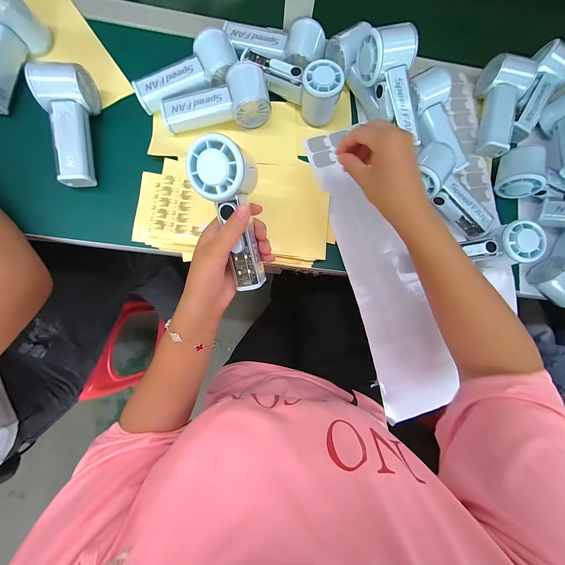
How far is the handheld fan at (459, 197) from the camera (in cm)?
35.3
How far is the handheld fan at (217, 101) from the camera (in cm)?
34.8
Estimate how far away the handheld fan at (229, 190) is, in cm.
25.9
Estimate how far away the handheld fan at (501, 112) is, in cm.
38.4
